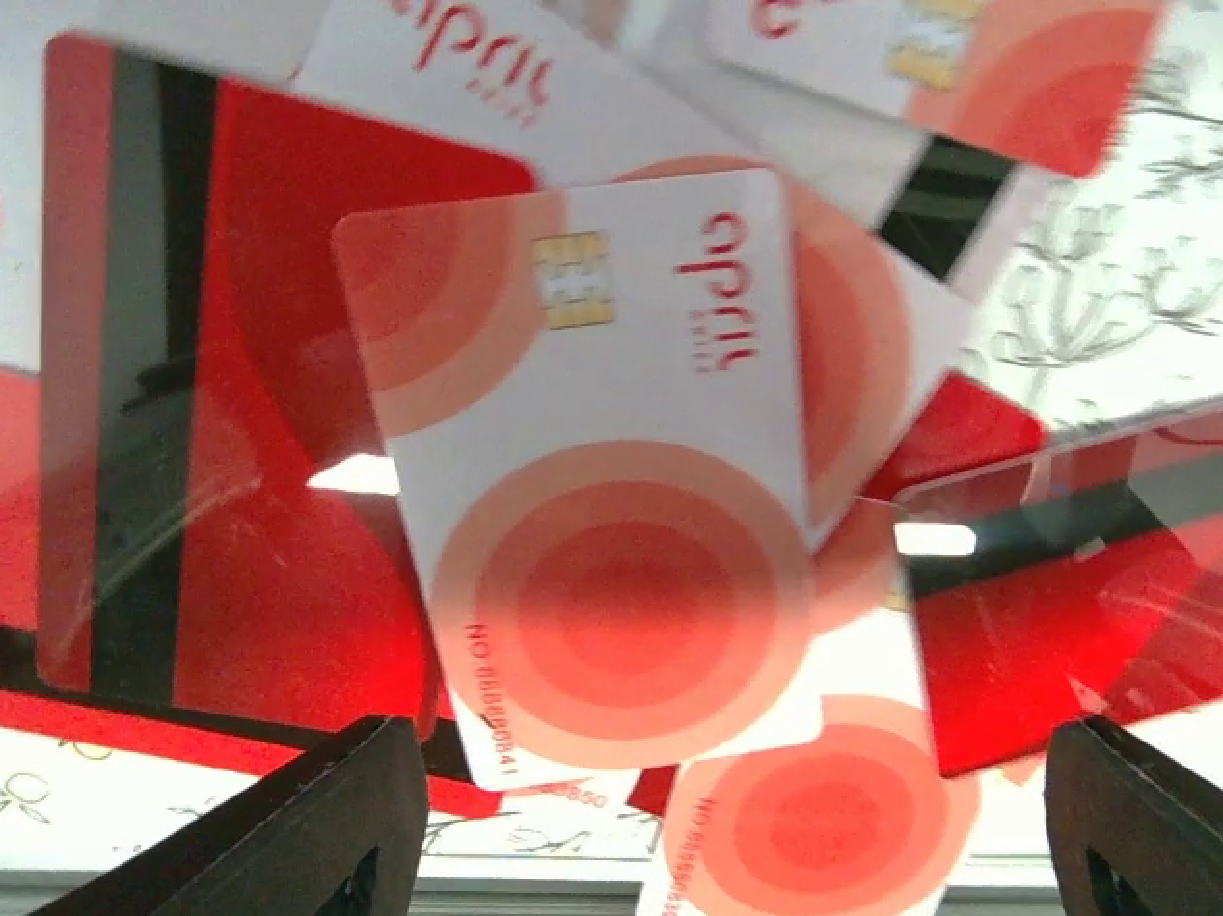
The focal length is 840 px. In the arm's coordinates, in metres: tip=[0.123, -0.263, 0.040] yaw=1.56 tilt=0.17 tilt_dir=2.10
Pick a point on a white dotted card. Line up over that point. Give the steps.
White dotted card: pixel (597, 500)
Spot straight below the gripper: (708, 624)
Error right in the picture ≈ -0.014 m
Error up in the picture ≈ 0.021 m
Picture right, in the arm's axes = (cos(yaw), sin(yaw)) = (cos(1.56), sin(1.56)) = (0.011, 1.000)
Picture up, in the arm's axes = (-sin(yaw), cos(yaw)) = (-1.000, 0.011)
Move = error right × picture right + error up × picture up = -0.014 × (0.011, 1.000) + 0.021 × (-1.000, 0.011) = (-0.021, -0.014) m
New position = tip + move = (0.123, -0.263) + (-0.021, -0.014) = (0.102, -0.277) m
Distance to move = √((-0.021)² + (-0.014)²) = 0.025 m
Lined up already (within 0.02 m)? 0.025 ≥ 0.02, so no
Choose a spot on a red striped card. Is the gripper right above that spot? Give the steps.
Red striped card: pixel (1158, 560)
Spot straight below the gripper: (708, 624)
Error right in the picture ≈ 0.072 m
Error up in the picture ≈ 0.004 m
Picture right, in the arm's axes = (cos(yaw), sin(yaw)) = (cos(1.56), sin(1.56)) = (0.011, 1.000)
Picture up, in the arm's axes = (-sin(yaw), cos(yaw)) = (-1.000, 0.011)
Move = error right × picture right + error up × picture up = 0.072 × (0.011, 1.000) + 0.004 × (-1.000, 0.011) = (-0.003, 0.072) m
New position = tip + move = (0.123, -0.263) + (-0.003, 0.072) = (0.120, -0.191) m
Distance to move = √((-0.003)² + 0.072²) = 0.072 m
Lined up (within 0.02 m)? 0.072 ≥ 0.02, so no
